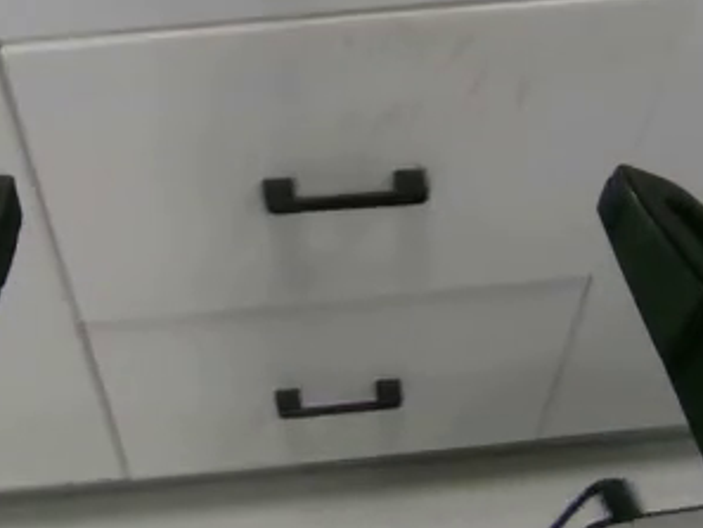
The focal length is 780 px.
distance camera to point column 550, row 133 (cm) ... 47.7
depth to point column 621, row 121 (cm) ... 48.1
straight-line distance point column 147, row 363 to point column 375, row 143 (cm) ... 23.7
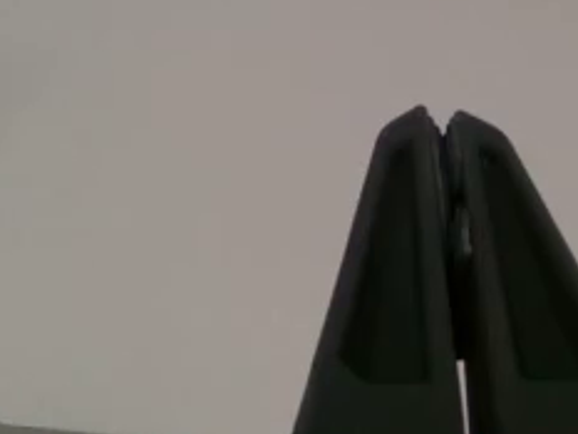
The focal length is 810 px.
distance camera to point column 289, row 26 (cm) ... 58.8
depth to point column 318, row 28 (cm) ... 58.6
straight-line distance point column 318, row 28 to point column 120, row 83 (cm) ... 14.9
